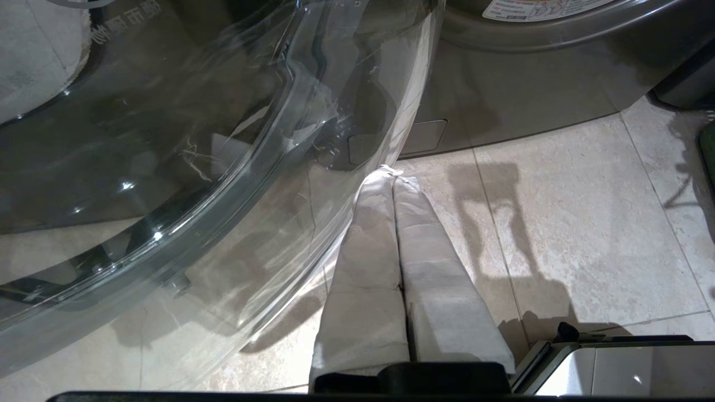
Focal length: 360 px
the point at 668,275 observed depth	682 mm
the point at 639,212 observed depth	721 mm
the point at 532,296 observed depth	677 mm
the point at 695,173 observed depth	743 mm
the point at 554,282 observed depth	684 mm
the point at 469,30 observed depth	460 mm
